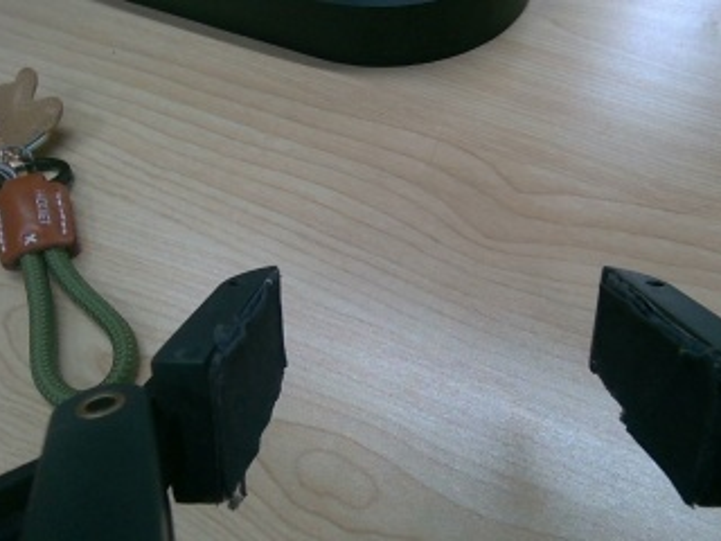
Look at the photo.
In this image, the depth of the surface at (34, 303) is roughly 17.2cm.
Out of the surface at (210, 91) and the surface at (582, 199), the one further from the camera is the surface at (210, 91).
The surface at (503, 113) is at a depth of 20.4cm.
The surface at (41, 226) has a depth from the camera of 18.3cm.
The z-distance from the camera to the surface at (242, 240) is 18.5cm.
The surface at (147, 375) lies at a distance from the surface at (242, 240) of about 5.6cm.
